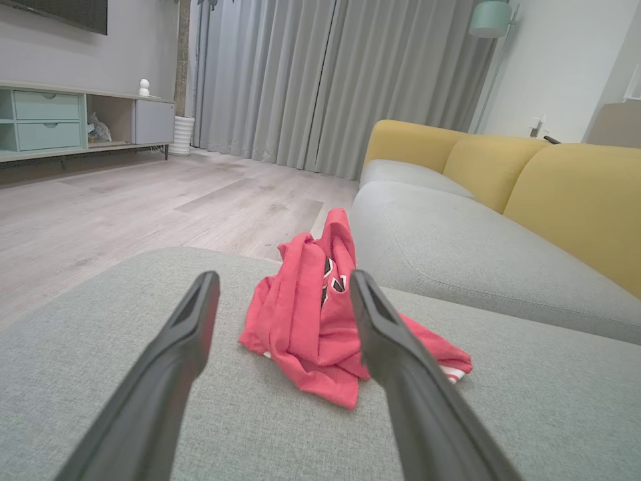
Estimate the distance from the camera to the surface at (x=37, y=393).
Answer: I'd estimate 0.6 feet.
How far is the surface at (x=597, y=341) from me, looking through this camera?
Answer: I'd estimate 1.5 feet.
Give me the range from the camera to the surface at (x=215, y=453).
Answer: About 0.6 feet.
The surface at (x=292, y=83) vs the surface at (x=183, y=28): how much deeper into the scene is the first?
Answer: Approximately 2.1 feet.
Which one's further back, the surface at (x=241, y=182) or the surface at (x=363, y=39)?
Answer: The farther one is the surface at (x=363, y=39).
